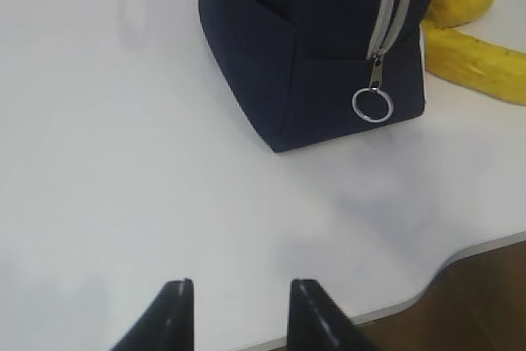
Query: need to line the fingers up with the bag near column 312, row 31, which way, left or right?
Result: right
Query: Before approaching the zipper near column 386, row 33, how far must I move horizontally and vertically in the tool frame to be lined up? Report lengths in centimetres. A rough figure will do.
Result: right: 10 centimetres, up: 5 centimetres
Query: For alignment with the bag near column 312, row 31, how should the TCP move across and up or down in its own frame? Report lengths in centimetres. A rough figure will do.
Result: right: 5 centimetres, up: 5 centimetres
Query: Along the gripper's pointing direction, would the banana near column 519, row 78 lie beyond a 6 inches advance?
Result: yes
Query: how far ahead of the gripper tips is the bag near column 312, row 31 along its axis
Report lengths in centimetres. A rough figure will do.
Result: 25 centimetres
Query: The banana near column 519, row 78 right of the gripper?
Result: yes
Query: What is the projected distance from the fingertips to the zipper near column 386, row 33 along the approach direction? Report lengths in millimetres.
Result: 260 millimetres
